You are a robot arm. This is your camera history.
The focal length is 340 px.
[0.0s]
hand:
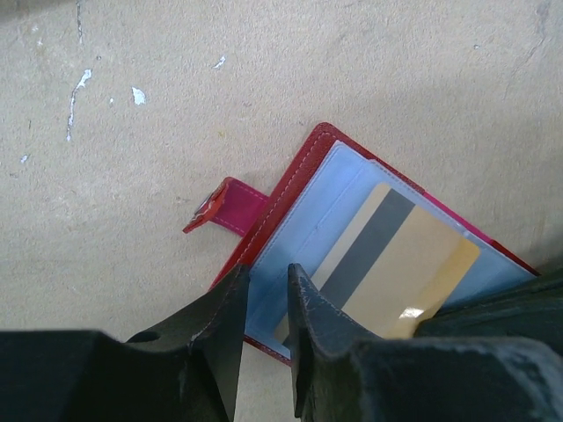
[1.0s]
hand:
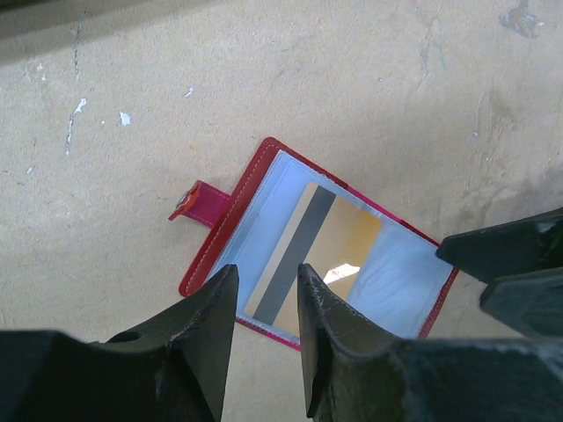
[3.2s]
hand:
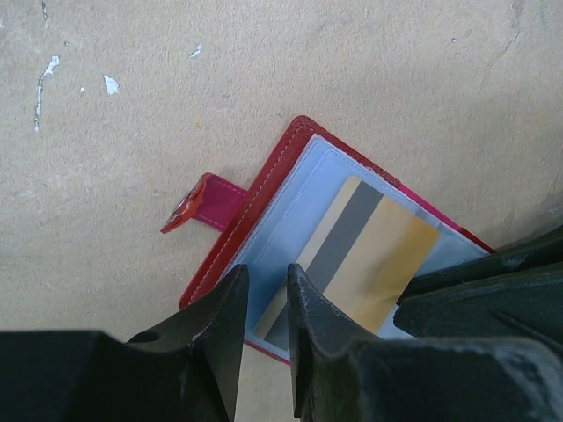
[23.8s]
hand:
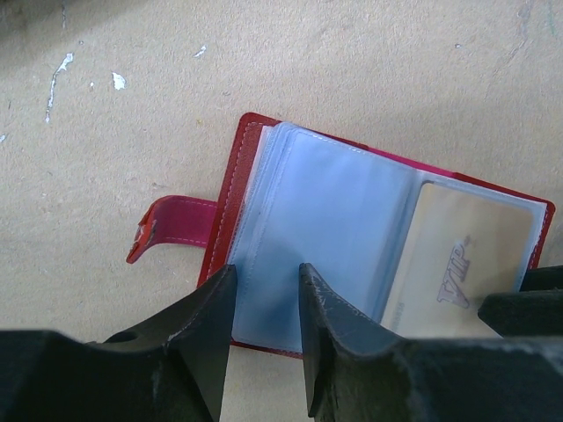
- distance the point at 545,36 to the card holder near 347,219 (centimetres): 13.1
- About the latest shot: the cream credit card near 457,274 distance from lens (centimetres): 15.9
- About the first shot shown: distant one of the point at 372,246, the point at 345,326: point at 372,246
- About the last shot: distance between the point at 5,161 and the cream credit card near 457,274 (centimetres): 20.5
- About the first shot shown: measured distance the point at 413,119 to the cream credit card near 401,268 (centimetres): 6.8
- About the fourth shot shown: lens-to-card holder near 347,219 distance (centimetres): 15.0
